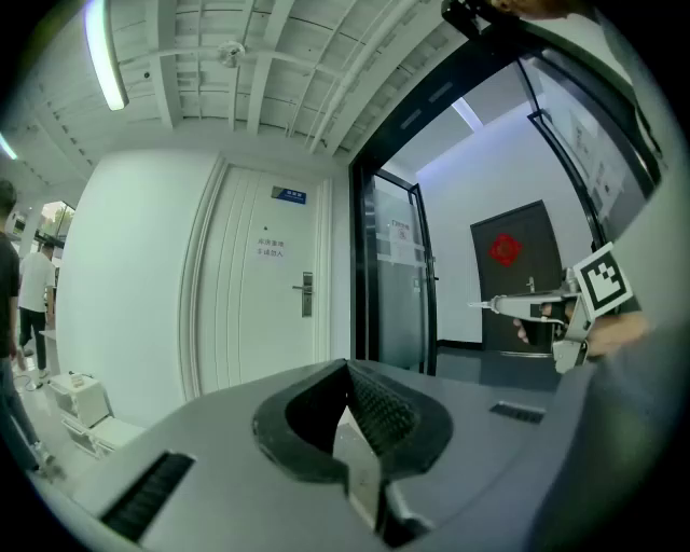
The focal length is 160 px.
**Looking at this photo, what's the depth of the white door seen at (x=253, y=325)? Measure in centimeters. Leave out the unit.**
98.3

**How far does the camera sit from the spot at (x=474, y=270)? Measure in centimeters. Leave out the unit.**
324.7

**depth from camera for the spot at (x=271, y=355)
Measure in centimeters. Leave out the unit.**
99.4

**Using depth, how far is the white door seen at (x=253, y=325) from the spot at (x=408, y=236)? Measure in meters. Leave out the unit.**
1.656

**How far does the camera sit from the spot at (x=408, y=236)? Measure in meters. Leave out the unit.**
1.687

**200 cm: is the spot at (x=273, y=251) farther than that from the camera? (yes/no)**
no

